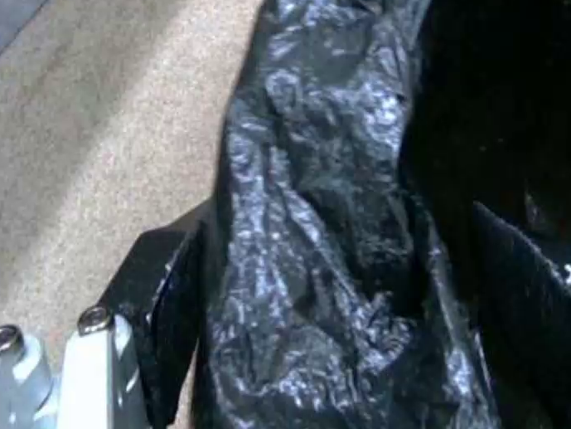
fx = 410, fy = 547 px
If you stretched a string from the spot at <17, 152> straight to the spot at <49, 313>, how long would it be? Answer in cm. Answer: Approximately 12.1 centimetres
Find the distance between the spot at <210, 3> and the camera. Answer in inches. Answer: Approximately 16.9 inches
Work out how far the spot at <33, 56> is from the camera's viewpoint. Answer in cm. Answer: Approximately 40.8 centimetres
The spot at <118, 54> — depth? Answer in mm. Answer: Approximately 411 millimetres
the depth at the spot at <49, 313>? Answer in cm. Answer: Approximately 34.0 centimetres
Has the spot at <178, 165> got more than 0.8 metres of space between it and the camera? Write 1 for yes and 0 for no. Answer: 0
